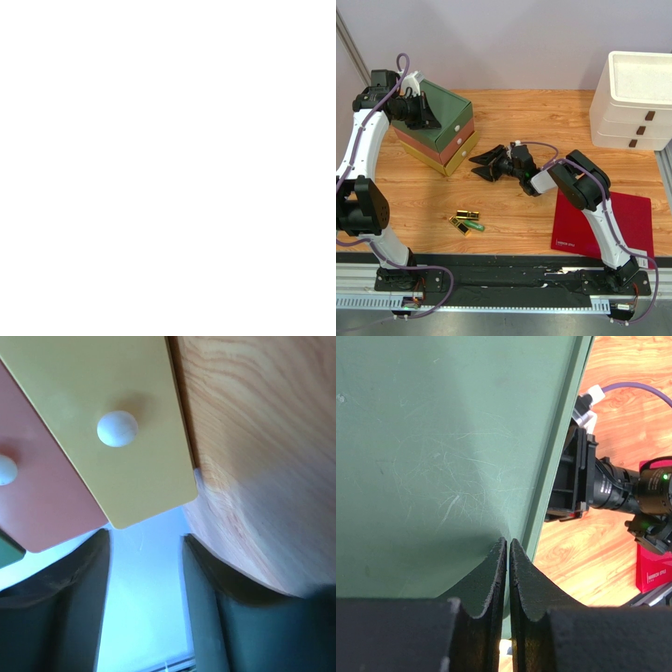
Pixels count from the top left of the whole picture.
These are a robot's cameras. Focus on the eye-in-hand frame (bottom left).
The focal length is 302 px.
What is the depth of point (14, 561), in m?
0.235
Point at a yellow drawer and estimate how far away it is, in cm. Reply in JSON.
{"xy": [89, 378], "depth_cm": 13.3}
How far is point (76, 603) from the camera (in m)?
0.078
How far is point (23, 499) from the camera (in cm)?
19.4
